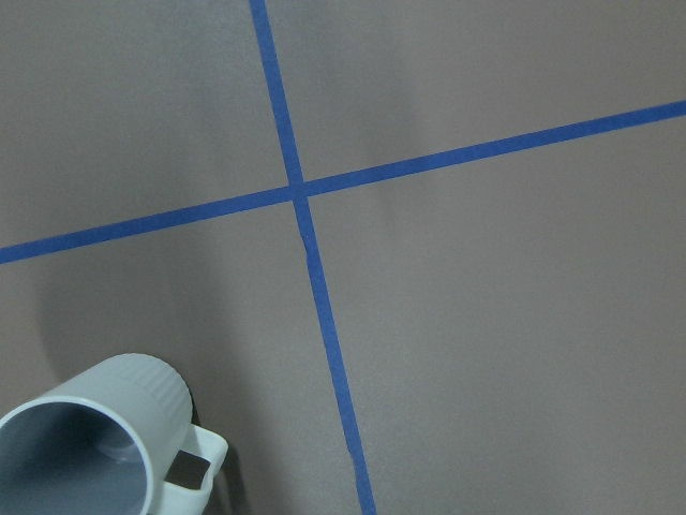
(1) How much distance separates the camera from the spot at pixel (253, 483)?
a) 0.237 meters
b) 0.344 meters
Solution: b
(2) So how far away from us is the spot at pixel (337, 330) in this picture?
a) 1.517 meters
b) 0.162 meters
c) 0.720 meters
d) 0.342 meters
Solution: d
(3) What's the distance from my viewpoint to the spot at pixel (312, 369)?
a) 0.158 meters
b) 0.342 meters
c) 0.743 meters
Solution: b
(4) Distance of the spot at pixel (501, 206) from the lens?
a) 0.344 meters
b) 0.573 meters
Solution: a
(5) Report the depth value at the spot at pixel (202, 46).
a) 0.527 meters
b) 0.202 meters
c) 0.326 meters
d) 0.125 meters
Solution: c
(6) what is distance of the spot at pixel (496, 179) to the camera
a) 0.343 meters
b) 0.209 meters
Solution: a
(7) Length of the straight line joining the spot at pixel (312, 369) and the spot at pixel (202, 46)?
a) 0.228 meters
b) 0.137 meters
Solution: a
(8) Distance of the spot at pixel (302, 34) from the lens?
a) 0.234 meters
b) 0.330 meters
Solution: b
